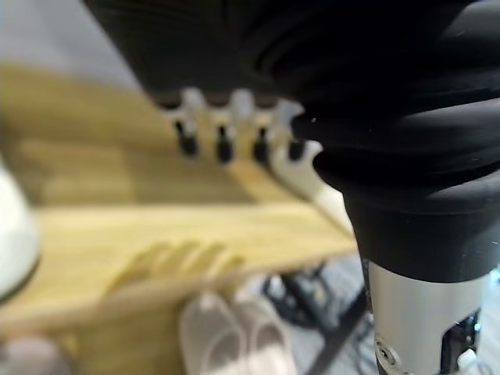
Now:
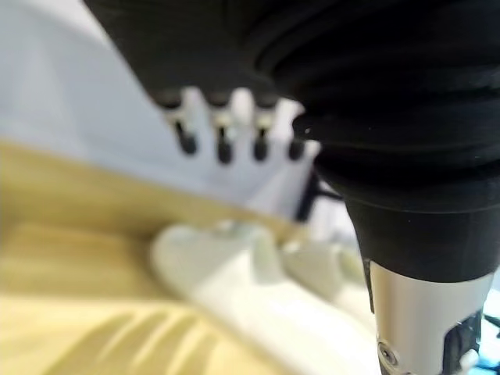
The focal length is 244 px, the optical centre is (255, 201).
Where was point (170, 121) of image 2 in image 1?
on the gripper
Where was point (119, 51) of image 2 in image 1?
on the gripper
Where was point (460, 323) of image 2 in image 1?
on the gripper
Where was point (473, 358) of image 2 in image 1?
on the gripper
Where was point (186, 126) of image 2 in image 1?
on the gripper
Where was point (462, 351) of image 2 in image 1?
on the gripper
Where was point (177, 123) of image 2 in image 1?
on the gripper
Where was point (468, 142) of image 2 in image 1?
on the gripper
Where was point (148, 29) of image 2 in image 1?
on the gripper
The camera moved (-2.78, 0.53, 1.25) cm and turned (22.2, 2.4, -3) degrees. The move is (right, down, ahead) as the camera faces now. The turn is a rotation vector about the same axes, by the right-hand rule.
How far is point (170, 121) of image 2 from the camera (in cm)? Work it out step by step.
Same point in image 1: it moves with the camera, so can't triangulate
Depth ≈ 13.6 cm
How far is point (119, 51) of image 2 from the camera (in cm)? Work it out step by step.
Same point in image 1: it moves with the camera, so can't triangulate
Depth ≈ 8.2 cm
